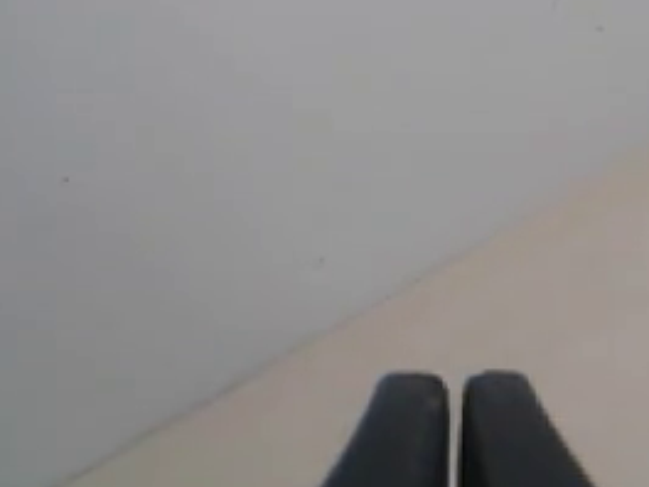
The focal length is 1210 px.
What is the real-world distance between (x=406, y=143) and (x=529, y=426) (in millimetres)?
617

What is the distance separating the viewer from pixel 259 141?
2.350ft

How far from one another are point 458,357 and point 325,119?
163mm

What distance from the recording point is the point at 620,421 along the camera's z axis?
0.520 metres

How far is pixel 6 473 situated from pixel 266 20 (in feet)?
1.142

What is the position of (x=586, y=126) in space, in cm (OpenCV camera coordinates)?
(15.6, -6.9, 71.0)

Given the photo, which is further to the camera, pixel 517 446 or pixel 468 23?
pixel 468 23

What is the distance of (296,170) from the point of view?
72.4 cm

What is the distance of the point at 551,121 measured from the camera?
70.9cm

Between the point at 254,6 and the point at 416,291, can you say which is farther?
the point at 416,291

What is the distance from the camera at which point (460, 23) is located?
68.1 centimetres

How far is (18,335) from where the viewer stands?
30.58 inches

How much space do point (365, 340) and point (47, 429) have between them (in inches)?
8.62

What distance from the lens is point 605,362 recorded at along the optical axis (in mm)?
562

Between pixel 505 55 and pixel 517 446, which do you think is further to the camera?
pixel 505 55

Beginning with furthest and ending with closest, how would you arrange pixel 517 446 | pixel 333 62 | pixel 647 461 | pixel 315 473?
pixel 333 62, pixel 315 473, pixel 647 461, pixel 517 446

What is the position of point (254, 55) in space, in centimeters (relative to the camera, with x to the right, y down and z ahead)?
(-4.0, -10.7, 69.2)

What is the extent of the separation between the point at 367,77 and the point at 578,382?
0.229 meters

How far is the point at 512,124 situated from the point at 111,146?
9.23 inches

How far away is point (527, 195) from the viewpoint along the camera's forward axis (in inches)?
28.77

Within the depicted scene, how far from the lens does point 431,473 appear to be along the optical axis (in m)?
0.097

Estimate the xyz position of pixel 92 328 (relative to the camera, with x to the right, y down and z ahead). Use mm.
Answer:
(-141, 51, 774)

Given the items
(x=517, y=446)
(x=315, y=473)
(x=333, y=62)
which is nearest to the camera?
(x=517, y=446)
